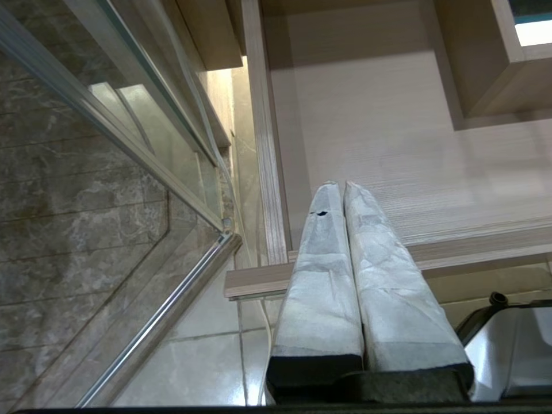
depth at the spot at pixel (118, 328): 62.5 centimeters
nearer item, the spot at pixel (21, 168) vs the spot at pixel (92, 366): the spot at pixel (92, 366)
which nearer the spot at pixel (291, 113) vs the spot at pixel (80, 373): the spot at pixel (291, 113)
the spot at pixel (0, 316) depth: 64.9 centimeters
